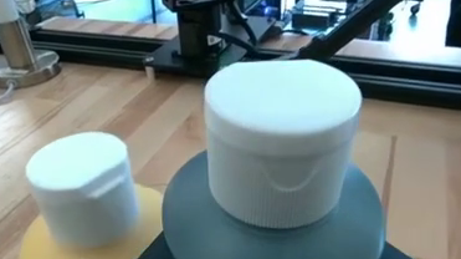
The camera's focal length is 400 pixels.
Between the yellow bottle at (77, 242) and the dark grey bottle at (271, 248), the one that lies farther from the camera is the yellow bottle.
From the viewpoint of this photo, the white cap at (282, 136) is 6 centimeters away.
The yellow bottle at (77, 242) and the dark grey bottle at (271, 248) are 6 centimeters apart.
